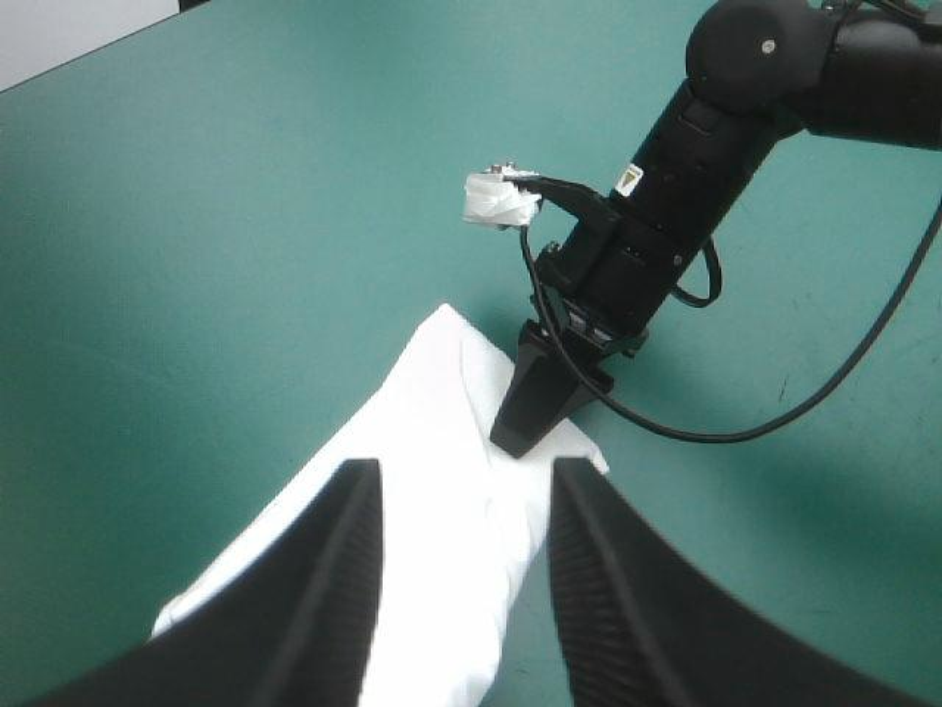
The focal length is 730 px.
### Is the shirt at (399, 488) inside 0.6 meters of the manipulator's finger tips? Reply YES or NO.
YES

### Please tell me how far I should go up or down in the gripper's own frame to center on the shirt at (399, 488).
0.178 meters down

